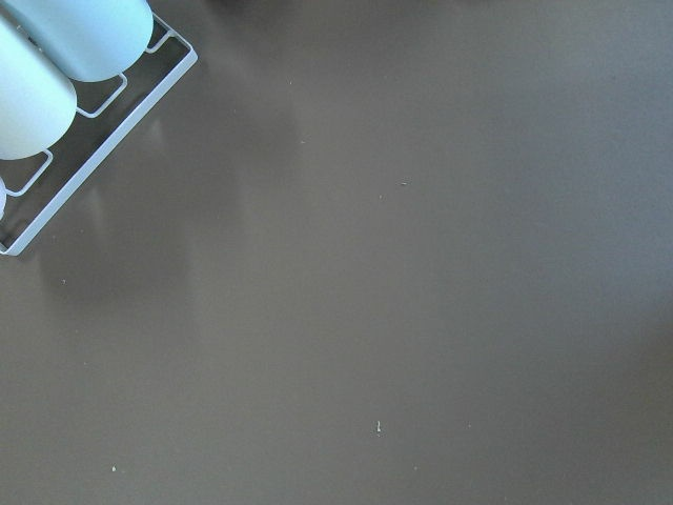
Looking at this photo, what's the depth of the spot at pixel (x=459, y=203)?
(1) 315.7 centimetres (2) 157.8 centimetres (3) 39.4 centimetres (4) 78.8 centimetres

3

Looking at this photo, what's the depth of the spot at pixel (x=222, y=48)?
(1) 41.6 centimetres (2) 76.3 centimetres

1

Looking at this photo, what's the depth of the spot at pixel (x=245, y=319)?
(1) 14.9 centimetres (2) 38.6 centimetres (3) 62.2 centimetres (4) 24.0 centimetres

2

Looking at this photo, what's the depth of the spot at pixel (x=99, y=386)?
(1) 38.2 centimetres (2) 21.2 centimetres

1

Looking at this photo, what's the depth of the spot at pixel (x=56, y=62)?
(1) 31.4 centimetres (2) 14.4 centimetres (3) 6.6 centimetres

1

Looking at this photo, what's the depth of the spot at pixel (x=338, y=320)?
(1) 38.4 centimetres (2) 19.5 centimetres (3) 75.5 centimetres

1

